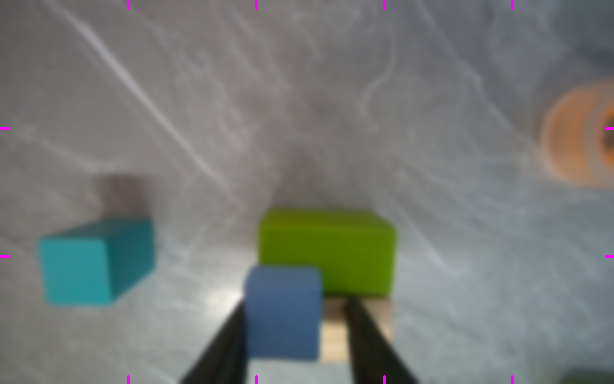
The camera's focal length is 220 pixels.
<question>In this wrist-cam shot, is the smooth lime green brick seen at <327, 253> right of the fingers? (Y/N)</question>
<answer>Y</answer>
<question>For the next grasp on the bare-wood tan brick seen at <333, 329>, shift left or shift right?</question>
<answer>right</answer>
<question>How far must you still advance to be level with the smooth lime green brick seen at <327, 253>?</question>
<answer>0.010 m</answer>
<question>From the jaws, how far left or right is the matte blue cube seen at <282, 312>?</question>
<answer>left 0.006 m</answer>
